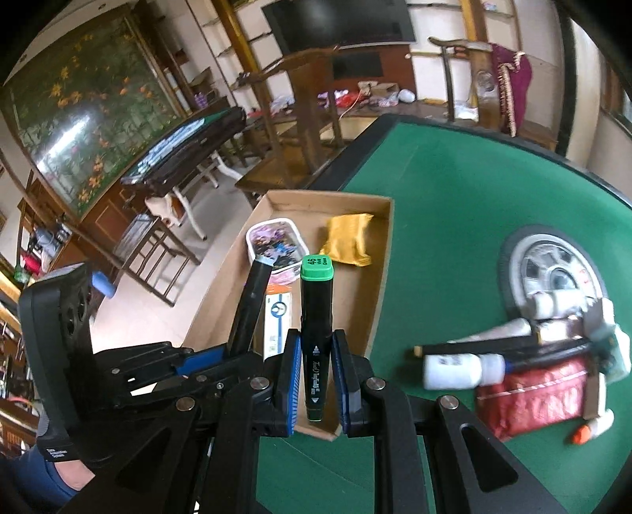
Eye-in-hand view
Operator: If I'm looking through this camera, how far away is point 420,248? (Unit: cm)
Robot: Somewhere near 30.1 centimetres.
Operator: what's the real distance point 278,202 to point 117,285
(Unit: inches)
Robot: Roughly 98.6 inches.
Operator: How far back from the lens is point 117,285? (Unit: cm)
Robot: Looks like 191.3 centimetres.
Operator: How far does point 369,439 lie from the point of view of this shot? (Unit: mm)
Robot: Somewhere near 193 millimetres.
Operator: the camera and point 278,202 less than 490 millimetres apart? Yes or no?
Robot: yes
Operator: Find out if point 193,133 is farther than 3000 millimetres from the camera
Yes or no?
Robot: no
